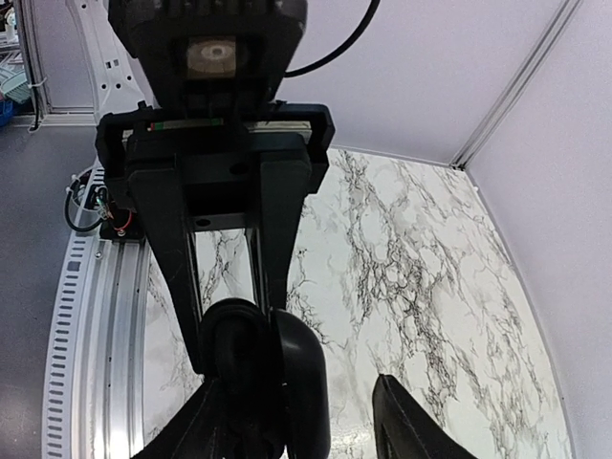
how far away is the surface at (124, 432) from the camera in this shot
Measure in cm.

It's 28.0 centimetres away.

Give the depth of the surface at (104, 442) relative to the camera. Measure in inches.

Roughly 10.5 inches from the viewpoint.

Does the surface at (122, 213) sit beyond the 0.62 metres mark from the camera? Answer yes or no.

no

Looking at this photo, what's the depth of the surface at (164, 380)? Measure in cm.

Roughly 33.1 centimetres from the viewpoint.

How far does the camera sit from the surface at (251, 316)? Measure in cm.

I'd estimate 10.3 centimetres.

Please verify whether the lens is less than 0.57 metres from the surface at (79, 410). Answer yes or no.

yes

